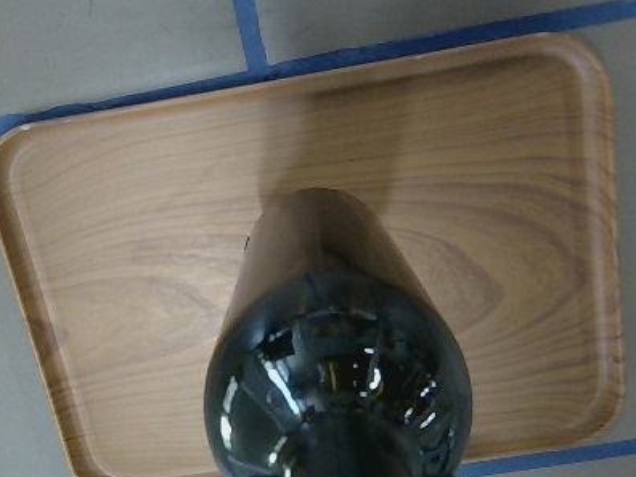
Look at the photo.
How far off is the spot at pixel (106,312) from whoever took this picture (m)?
~0.399 meters

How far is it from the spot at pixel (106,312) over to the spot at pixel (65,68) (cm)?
~12.9 centimeters

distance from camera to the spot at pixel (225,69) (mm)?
~364 millimeters

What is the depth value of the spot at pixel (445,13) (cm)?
~35.8 centimeters

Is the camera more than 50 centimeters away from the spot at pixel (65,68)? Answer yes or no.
no

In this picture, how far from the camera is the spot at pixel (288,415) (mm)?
~180 millimeters

